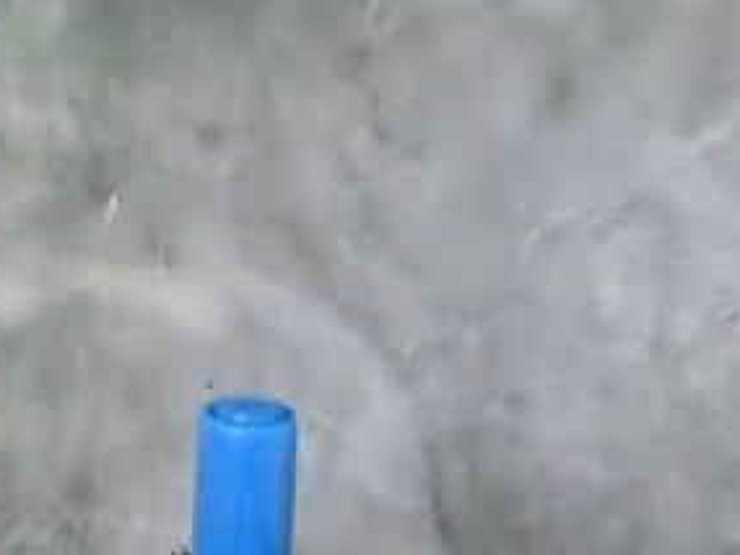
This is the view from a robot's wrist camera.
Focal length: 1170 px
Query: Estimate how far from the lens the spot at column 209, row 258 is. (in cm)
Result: 16.4 cm
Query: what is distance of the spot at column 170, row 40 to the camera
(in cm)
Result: 16.2 cm
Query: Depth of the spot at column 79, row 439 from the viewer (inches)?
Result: 6.4 in
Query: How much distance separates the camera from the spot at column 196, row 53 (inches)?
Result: 6.4 in
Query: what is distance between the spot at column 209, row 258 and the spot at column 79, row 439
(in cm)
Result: 3.2 cm
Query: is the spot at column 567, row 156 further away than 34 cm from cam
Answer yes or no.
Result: No
